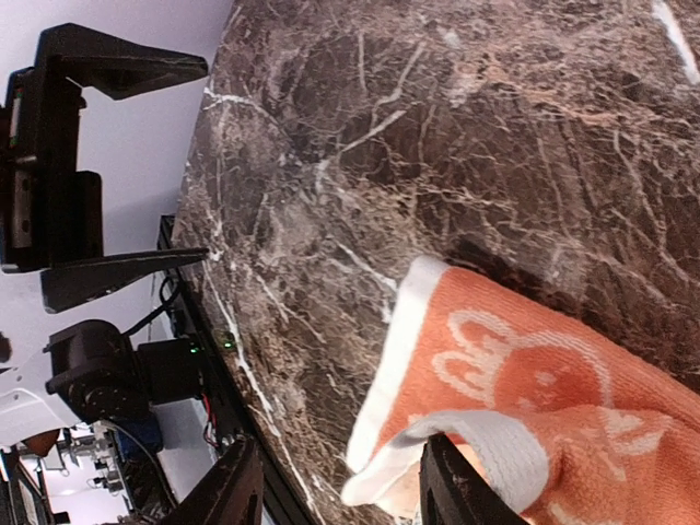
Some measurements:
Say whether the towel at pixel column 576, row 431 is less than 5in from the pincer tips. Write 1 for yes and 0 for no.
=> 1
